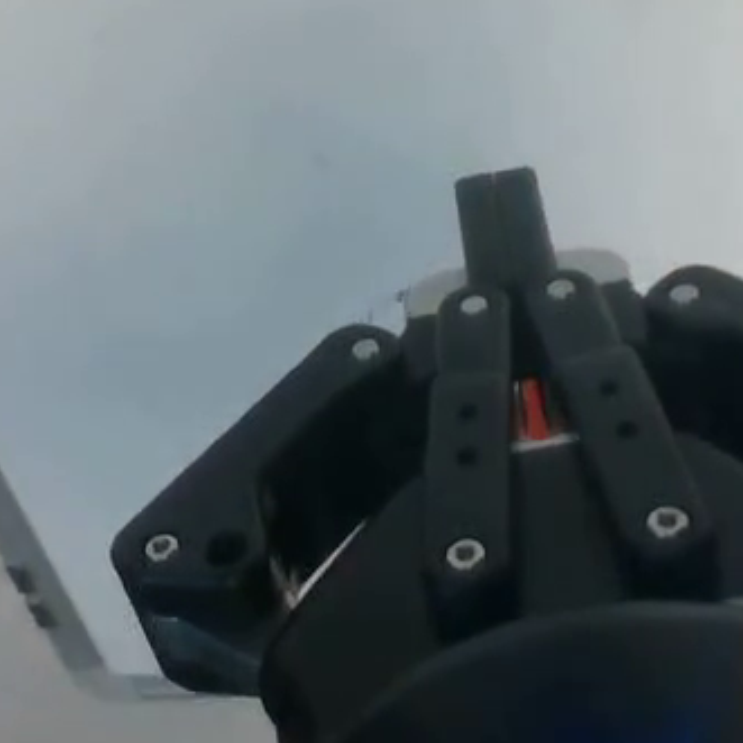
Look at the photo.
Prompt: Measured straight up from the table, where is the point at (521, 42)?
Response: 0 mm.

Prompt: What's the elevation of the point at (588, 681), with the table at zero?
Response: 236 mm.

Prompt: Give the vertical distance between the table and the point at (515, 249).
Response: 140 mm.

